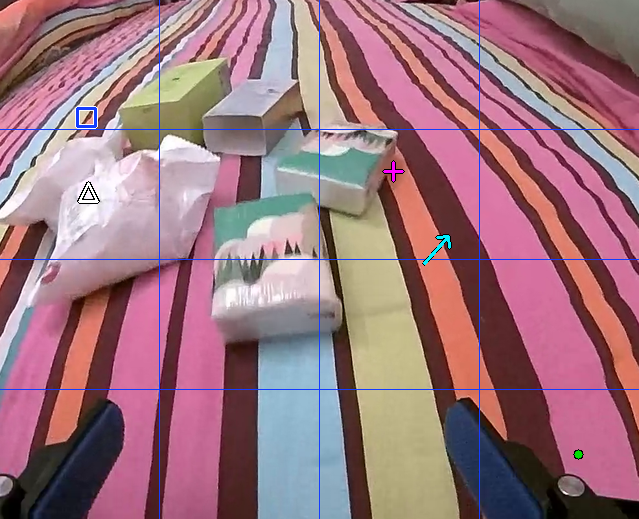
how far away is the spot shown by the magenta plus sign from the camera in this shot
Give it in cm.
Approximately 24.8 cm.
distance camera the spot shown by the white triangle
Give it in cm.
I'd say 18.7 cm.
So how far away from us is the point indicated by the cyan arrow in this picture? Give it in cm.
I'd say 20.4 cm.
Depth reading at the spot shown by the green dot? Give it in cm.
Depth: 11.8 cm.
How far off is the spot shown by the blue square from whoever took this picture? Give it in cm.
Around 37.2 cm.
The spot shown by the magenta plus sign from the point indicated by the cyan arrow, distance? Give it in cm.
I get 6.5 cm.
